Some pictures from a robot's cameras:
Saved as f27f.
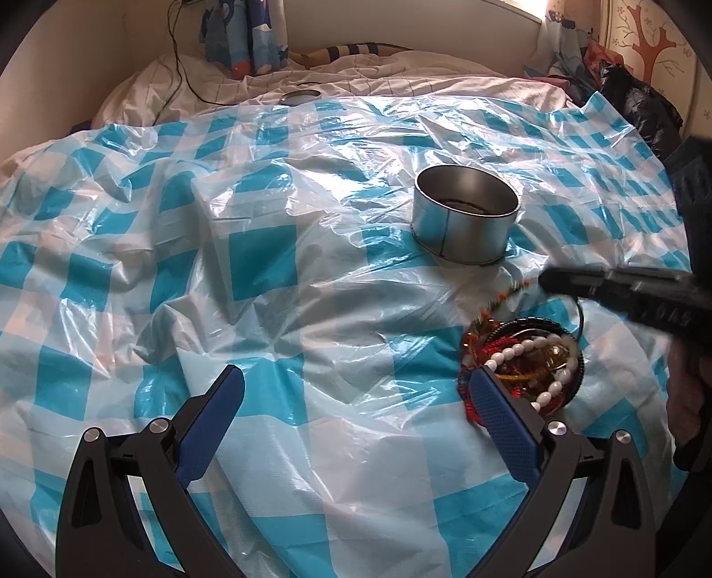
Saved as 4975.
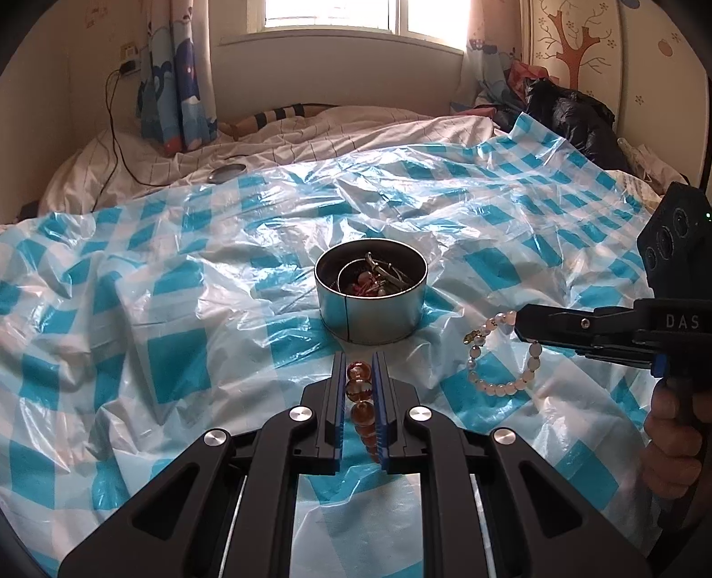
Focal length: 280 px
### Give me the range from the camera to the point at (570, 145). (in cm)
57.5 cm.

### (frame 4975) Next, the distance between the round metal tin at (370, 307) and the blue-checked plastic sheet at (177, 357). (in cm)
16.5 cm.

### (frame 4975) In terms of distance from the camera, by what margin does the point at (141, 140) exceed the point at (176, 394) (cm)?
37.1 cm.

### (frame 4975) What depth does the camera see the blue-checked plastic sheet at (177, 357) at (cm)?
19.0 cm.

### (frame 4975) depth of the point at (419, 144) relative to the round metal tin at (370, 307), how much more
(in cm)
40.0 cm.

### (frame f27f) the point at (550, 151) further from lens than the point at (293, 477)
Yep.

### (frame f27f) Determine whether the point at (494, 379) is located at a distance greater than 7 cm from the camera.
Yep.

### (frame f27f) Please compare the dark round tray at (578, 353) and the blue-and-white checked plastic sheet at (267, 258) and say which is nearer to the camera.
The dark round tray.

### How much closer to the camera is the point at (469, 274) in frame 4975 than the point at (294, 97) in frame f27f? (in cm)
27.7 cm.

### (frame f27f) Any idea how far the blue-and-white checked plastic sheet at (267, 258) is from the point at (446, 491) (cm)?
20.0 cm.

